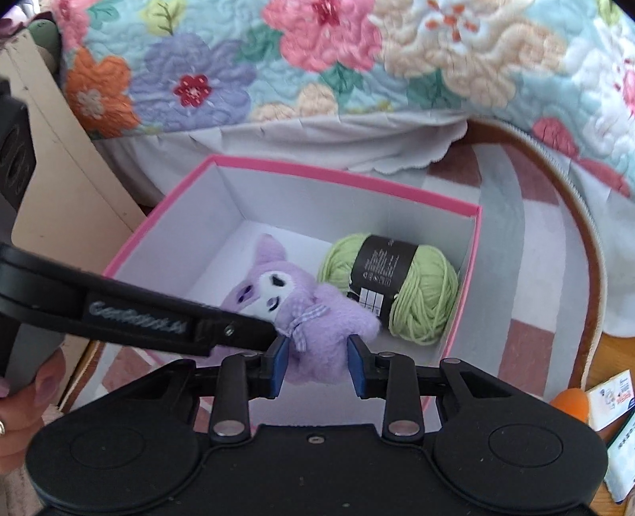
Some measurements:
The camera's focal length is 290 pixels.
Prompt: what depth is the point at (474,195) at
A: 30.1 centimetres B: 7.4 centimetres C: 3.7 centimetres D: 15.0 centimetres
Response: A

Prompt: What's the distance between the point at (453,242) and the point at (474,195)?
A: 5.1 centimetres B: 10.9 centimetres
Response: B

Prompt: In terms of depth, which comes first from the camera: the point at (555,144) or the point at (265,154)?
A: the point at (555,144) B: the point at (265,154)
Response: A

